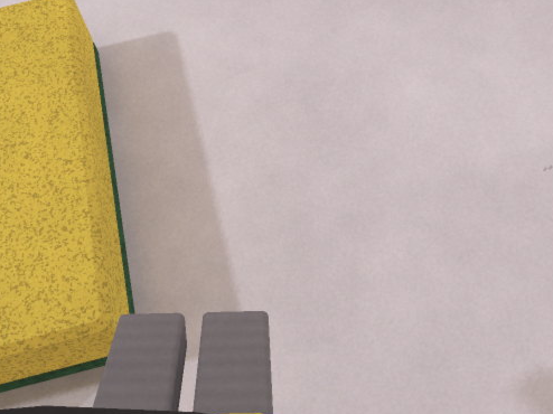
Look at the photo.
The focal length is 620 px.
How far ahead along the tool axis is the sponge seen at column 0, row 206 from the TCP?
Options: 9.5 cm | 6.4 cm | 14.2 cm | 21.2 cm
6.4 cm
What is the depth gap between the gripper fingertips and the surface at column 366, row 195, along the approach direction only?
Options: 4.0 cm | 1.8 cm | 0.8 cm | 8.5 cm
8.5 cm
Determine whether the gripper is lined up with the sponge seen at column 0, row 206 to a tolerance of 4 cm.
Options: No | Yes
No
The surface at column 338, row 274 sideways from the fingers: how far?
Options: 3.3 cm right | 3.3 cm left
3.3 cm right
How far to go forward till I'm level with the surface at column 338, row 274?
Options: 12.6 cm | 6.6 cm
6.6 cm
